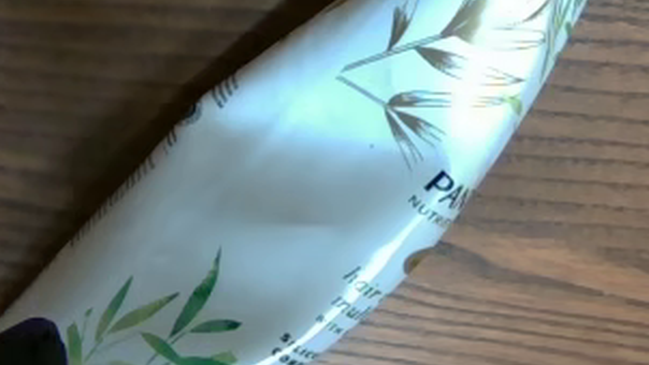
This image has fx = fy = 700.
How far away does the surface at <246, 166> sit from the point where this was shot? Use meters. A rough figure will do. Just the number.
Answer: 0.15
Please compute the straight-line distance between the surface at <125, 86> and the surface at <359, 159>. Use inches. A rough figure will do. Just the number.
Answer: 3
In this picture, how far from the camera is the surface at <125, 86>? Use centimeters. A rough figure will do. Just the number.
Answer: 18
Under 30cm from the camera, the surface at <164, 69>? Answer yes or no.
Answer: yes
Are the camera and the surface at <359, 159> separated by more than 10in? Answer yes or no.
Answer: no
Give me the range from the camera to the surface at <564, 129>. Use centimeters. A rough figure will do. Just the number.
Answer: 19
